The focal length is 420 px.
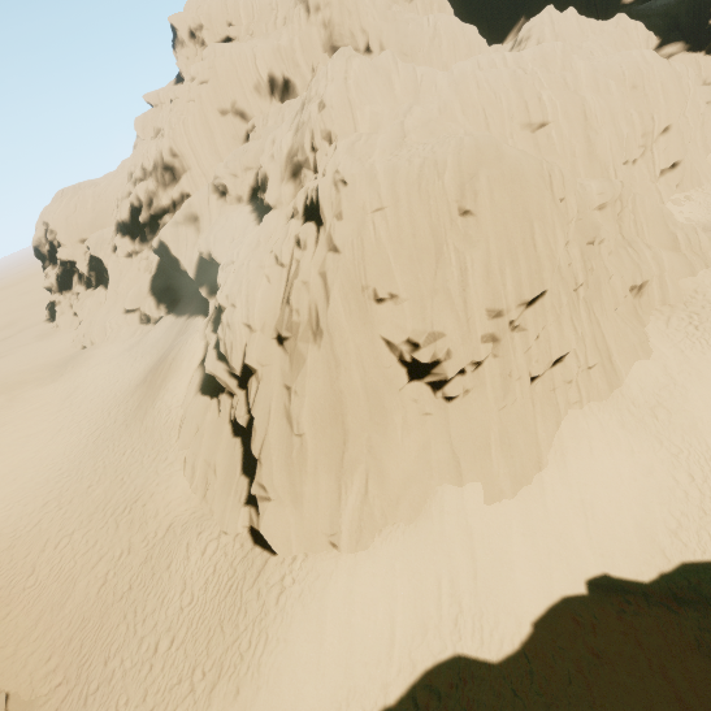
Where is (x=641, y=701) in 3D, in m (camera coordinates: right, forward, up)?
(6.20, 9.38, -7.52)

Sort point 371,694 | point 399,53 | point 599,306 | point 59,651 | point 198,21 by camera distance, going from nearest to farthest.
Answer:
point 371,694
point 59,651
point 599,306
point 399,53
point 198,21

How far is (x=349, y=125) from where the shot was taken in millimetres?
19337

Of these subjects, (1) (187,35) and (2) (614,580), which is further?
(1) (187,35)

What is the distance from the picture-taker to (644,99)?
29.8 metres

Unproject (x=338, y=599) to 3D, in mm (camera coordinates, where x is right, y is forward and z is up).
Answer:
(-477, 11291, -6611)

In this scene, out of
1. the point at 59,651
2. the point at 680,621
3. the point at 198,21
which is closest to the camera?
the point at 680,621

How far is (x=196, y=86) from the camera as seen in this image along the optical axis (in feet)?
115

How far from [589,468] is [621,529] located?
1947 millimetres

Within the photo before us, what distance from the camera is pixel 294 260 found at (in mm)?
16776

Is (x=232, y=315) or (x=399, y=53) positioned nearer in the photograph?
(x=232, y=315)

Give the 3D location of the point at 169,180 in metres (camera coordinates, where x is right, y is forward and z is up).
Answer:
(-16.44, 35.92, 15.50)

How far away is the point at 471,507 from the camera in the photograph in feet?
42.3

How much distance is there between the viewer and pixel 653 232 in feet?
81.5

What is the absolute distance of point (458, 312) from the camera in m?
13.4

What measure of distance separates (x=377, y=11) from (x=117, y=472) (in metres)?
42.9

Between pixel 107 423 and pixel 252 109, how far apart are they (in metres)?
28.3

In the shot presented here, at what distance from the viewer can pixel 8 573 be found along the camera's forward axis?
15.8 m

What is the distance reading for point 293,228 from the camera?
1829 cm

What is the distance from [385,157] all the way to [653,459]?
14.6 m

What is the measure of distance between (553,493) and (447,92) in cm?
2183

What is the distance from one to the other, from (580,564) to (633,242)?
18.2m

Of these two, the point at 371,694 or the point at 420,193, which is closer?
the point at 371,694
